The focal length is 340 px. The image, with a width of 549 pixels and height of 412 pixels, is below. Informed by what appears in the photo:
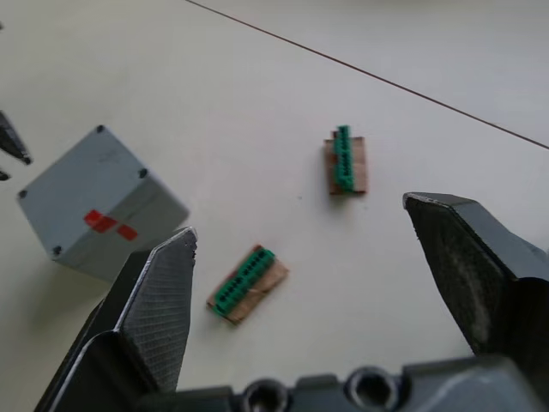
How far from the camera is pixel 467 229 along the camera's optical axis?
0.070 metres

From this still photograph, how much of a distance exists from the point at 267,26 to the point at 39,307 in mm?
300

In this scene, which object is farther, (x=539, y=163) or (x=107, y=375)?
(x=539, y=163)

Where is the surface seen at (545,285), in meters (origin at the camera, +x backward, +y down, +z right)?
(-0.056, 0.014, 0.046)

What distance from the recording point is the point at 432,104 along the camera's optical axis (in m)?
0.245

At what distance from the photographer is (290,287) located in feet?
0.652

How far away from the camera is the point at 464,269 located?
7.2 centimetres

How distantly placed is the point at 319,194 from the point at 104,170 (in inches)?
5.30

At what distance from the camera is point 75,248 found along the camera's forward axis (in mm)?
183

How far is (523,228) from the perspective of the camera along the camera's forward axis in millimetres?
192

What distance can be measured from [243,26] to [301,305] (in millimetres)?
274

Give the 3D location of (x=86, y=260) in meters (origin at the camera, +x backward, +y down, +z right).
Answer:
(-0.191, 0.033, -0.109)

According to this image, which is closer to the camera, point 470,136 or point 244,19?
point 470,136

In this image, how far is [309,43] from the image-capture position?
0.984 feet

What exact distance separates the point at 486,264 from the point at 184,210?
7.61 inches

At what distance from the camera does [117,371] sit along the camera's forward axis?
6.2 cm

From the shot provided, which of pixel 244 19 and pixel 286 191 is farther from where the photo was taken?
pixel 244 19

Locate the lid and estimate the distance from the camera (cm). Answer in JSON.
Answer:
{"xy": [81, 176], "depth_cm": 20.0}
